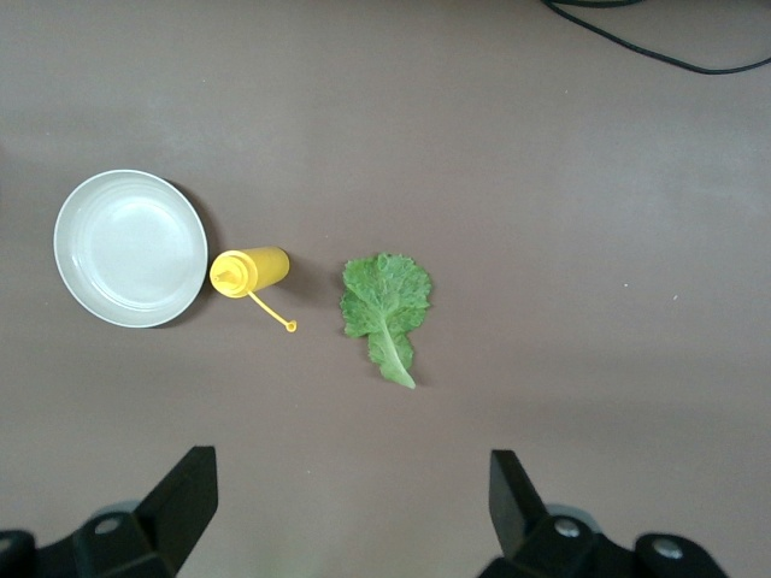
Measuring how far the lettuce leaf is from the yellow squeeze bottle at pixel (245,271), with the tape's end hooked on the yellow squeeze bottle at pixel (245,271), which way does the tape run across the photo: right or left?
right
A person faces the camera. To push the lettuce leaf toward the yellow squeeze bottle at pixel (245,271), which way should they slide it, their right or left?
right
